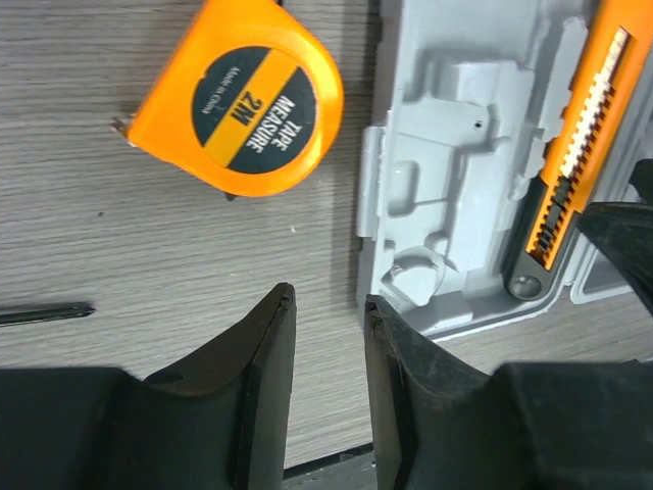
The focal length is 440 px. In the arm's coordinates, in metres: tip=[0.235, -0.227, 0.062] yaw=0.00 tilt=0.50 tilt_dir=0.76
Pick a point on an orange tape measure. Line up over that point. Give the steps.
Orange tape measure: pixel (237, 103)
Going straight down, the gripper lands at: (284, 232)
Offset right in the picture ≈ -0.018 m
Offset up in the picture ≈ 0.060 m
Picture right, in the arm's axes = (cos(yaw), sin(yaw)) = (cos(0.00), sin(0.00)) = (1.000, 0.000)
Picture up, in the arm's axes = (-sin(yaw), cos(yaw)) = (0.000, 1.000)
Move = offset right · picture right + offset up · picture up = -0.018 · (1.000, 0.000) + 0.060 · (0.000, 1.000) = (-0.018, 0.060) m
New position = tip + move = (0.235, -0.227) + (-0.018, 0.060) = (0.217, -0.167) m
Length of the move = √((-0.018)² + 0.060²) = 0.063 m
Already lined up (within 0.02 m)? 0.063 ≥ 0.02, so no
